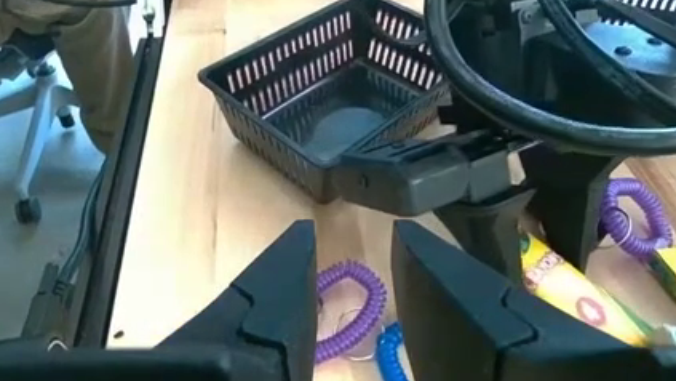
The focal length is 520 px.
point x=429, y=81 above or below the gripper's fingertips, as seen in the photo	above
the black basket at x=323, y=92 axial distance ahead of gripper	280 millimeters
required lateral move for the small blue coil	right
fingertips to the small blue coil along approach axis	99 millimeters
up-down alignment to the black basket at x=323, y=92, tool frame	down 41 millimeters
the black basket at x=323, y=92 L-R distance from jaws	left 5 millimeters
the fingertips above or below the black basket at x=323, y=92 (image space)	below
